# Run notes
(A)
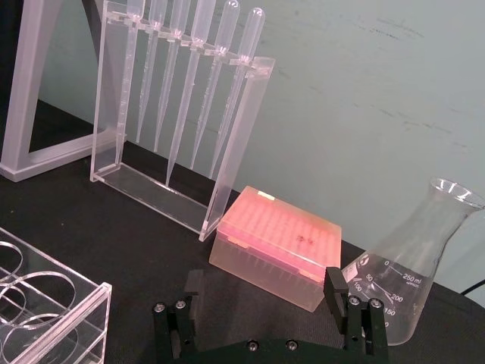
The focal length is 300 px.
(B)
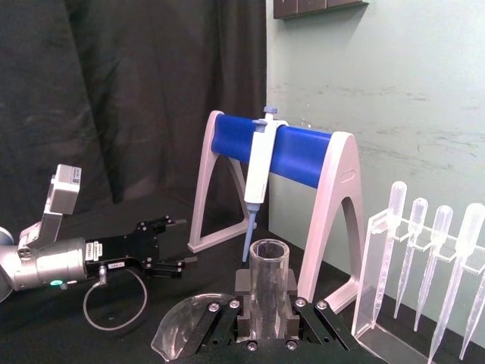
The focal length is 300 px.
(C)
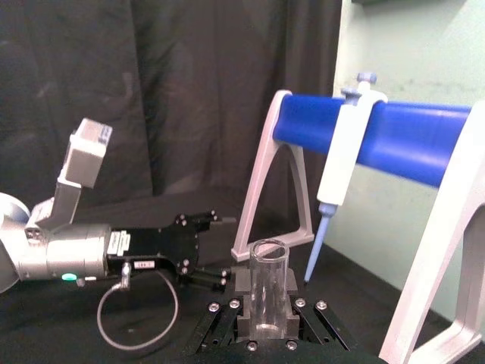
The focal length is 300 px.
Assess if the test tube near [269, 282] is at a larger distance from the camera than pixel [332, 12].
No.

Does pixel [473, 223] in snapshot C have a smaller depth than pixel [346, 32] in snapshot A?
Yes.

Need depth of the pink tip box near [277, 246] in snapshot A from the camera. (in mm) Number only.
269

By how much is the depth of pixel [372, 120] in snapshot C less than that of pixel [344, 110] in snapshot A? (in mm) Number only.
312

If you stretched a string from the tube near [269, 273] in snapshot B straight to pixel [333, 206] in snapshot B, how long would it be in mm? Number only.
251

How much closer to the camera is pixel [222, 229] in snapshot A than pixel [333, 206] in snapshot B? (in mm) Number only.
83

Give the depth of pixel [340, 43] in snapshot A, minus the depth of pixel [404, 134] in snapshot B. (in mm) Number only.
-105

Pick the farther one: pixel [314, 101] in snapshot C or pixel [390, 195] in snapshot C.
pixel [390, 195] in snapshot C

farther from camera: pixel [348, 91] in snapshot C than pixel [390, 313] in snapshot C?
No.

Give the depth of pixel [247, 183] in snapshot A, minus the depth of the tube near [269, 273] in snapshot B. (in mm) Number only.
643

